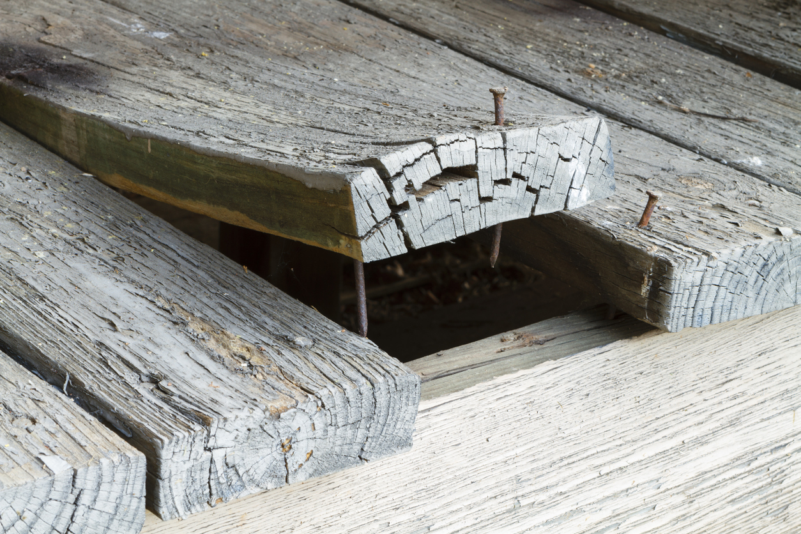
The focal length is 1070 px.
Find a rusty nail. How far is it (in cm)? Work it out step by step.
Location: (360, 296)
Edge pixels: (357, 259), (363, 336)
Size in pixels = sqrt((363 - 357)^2 + (336 - 259)^2) = 77 px
Physical size ≈ 4.2 cm
Depth = focal length * physical size / size in pixels = 1070 * 4.2 / 77 = 58.4 cm
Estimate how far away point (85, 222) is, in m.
0.620
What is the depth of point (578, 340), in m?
0.650
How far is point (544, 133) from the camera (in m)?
0.550
